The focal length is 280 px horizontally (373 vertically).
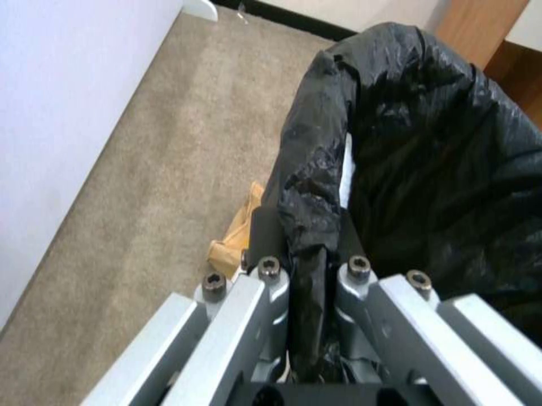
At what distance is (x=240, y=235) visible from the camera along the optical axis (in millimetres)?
566

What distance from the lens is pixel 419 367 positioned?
2.66 inches

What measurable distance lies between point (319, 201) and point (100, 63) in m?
0.652

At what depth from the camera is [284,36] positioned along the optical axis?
44.32 inches

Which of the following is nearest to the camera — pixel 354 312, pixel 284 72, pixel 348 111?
pixel 354 312

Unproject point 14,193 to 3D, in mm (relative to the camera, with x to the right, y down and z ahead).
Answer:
(-392, -12, 418)

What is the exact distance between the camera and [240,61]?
3.208 feet

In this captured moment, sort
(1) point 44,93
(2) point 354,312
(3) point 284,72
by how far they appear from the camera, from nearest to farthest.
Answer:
(2) point 354,312 < (1) point 44,93 < (3) point 284,72

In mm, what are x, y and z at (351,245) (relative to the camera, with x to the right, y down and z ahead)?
(31, 12, 107)

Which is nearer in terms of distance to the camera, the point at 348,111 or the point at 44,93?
the point at 348,111

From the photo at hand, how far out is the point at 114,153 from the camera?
0.662m

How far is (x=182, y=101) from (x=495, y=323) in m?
0.839

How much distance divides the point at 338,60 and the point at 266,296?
0.109 m

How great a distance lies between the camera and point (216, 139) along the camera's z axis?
76.0 cm

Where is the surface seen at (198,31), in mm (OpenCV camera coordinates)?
(-267, -476, 1013)

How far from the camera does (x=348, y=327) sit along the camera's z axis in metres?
0.095

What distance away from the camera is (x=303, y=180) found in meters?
0.114

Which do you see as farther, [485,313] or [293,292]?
[293,292]

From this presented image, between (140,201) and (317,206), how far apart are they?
1.937 ft

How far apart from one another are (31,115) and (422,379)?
56.7 cm

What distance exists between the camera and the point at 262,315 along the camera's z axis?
85mm

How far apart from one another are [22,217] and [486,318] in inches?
23.02

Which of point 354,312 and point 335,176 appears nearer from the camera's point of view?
point 354,312
